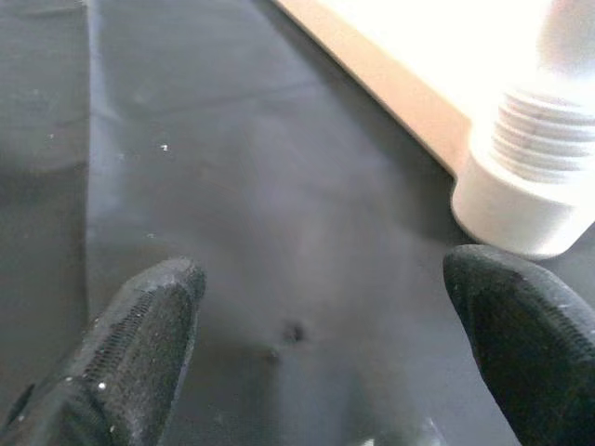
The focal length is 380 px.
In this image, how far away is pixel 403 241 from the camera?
0.550ft

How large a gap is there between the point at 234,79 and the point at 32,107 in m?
0.13

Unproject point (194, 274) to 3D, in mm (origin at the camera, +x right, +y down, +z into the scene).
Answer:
(-26, 13, 92)

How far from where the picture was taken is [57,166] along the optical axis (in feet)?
0.67

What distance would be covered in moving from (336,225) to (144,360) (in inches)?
4.66

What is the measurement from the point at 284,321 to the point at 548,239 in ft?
0.34

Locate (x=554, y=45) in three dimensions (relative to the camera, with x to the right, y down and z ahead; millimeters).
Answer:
(76, -53, 113)

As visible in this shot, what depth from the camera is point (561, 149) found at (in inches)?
4.70

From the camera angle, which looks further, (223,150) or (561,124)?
(223,150)

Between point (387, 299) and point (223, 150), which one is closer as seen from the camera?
point (387, 299)

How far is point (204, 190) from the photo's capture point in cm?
19.1

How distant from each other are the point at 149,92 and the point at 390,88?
16.0 centimetres

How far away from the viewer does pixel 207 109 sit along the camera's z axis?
0.803ft

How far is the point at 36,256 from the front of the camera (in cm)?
16.1

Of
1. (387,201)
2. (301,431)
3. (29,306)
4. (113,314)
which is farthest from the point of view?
(387,201)

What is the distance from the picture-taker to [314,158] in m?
0.21

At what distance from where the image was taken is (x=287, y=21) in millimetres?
354

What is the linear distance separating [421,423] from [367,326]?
3.5 centimetres

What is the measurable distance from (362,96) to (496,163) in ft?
0.45

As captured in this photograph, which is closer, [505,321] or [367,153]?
[505,321]

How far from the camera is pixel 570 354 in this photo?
0.06 metres

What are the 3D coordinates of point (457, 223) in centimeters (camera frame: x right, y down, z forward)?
(7.0, 0.1, 16.8)

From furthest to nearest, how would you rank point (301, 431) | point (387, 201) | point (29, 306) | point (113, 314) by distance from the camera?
point (387, 201) → point (29, 306) → point (301, 431) → point (113, 314)
